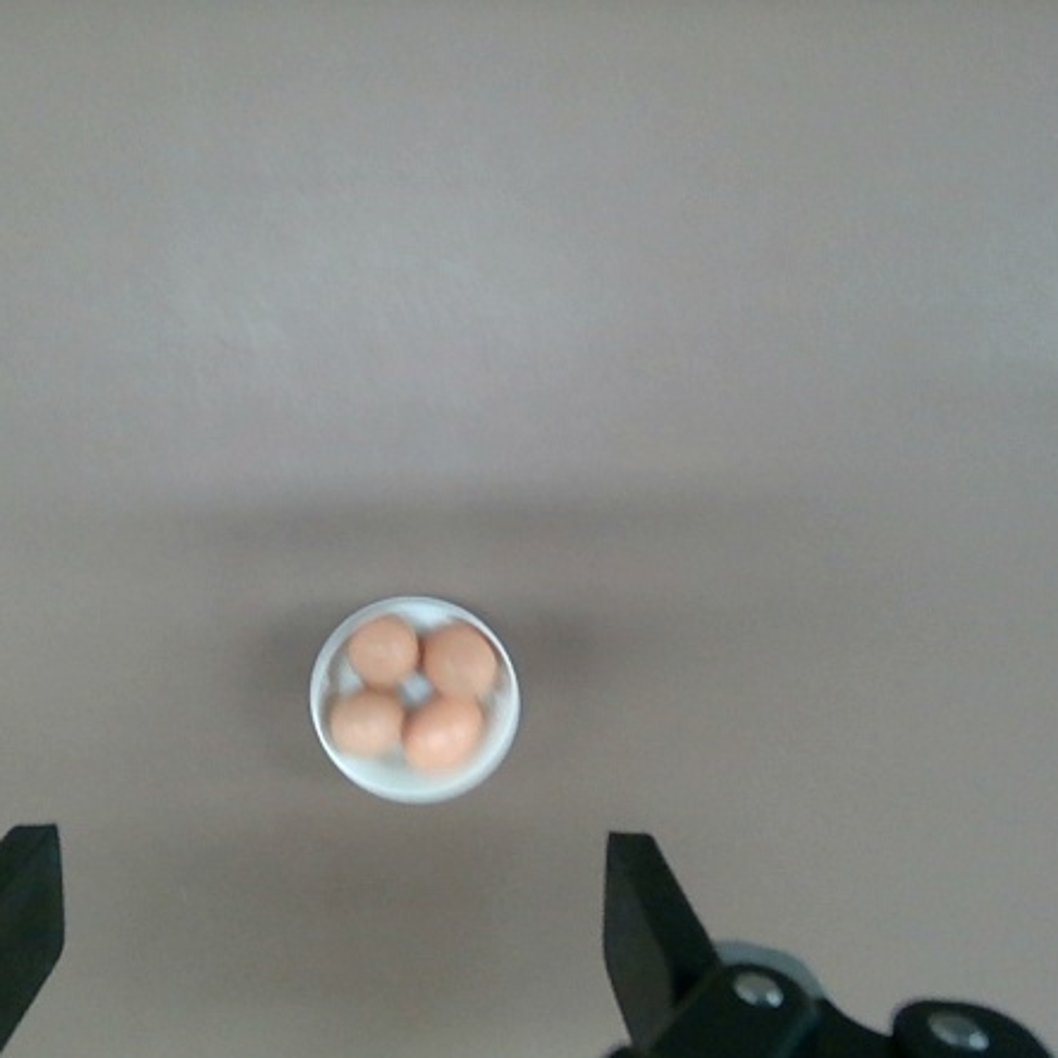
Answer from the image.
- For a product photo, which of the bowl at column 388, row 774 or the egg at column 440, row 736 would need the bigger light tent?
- the bowl
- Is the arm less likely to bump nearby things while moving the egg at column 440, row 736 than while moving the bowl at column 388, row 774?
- yes
